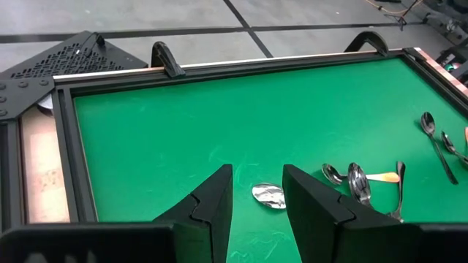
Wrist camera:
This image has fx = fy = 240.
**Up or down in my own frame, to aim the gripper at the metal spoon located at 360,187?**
Down.

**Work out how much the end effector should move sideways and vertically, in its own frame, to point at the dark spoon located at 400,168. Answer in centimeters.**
28 cm to the right / 15 cm down.

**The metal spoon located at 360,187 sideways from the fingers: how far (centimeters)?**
17 cm to the right.

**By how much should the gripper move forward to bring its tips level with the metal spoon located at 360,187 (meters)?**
0.20 m.

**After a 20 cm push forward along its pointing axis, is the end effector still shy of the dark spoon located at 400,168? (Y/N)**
Y.

